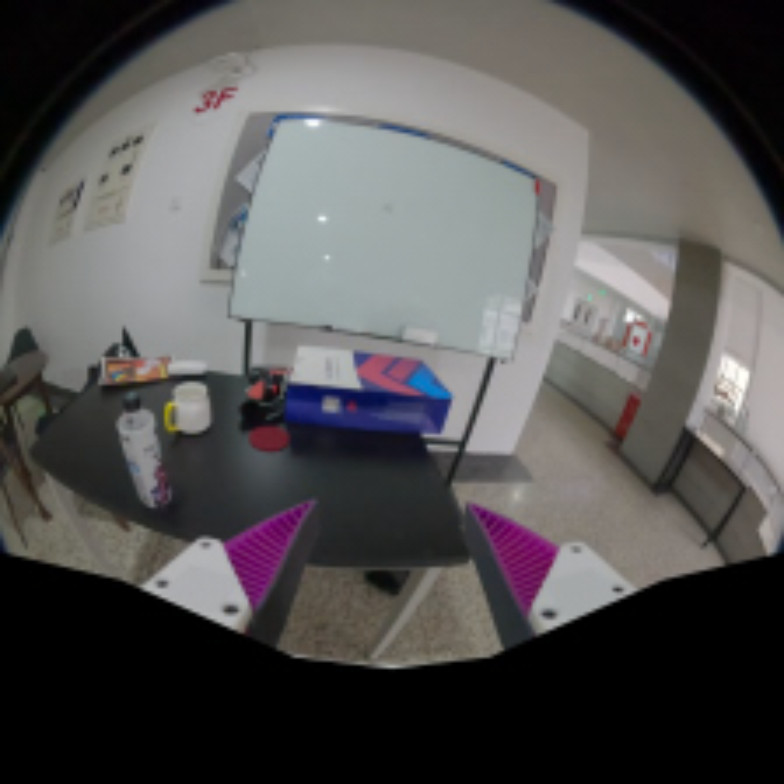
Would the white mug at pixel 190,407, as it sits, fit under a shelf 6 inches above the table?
Yes.
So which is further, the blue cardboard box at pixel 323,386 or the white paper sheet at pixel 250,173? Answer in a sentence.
Between the blue cardboard box at pixel 323,386 and the white paper sheet at pixel 250,173, the more distant from the lens is the white paper sheet.
